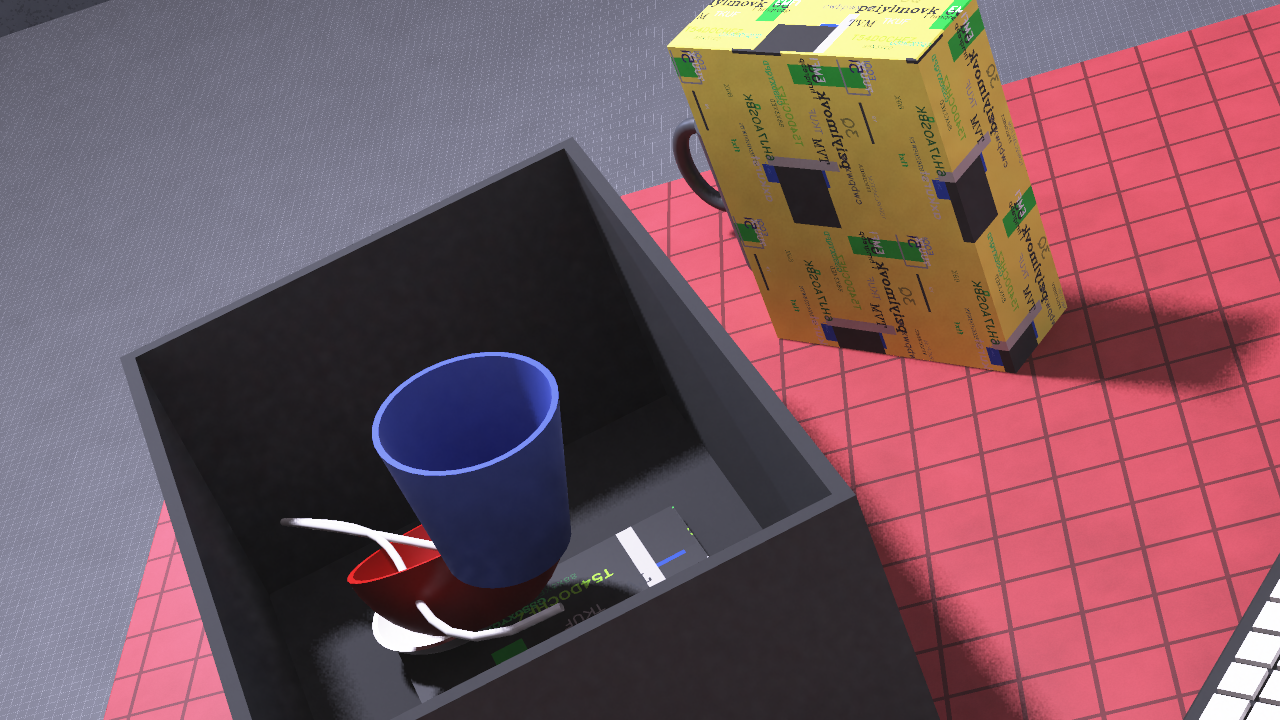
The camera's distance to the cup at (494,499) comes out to 106 cm.
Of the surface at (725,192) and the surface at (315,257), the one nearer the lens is the surface at (725,192).
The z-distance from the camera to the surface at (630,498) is 130 cm.
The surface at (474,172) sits 313 cm from the camera.
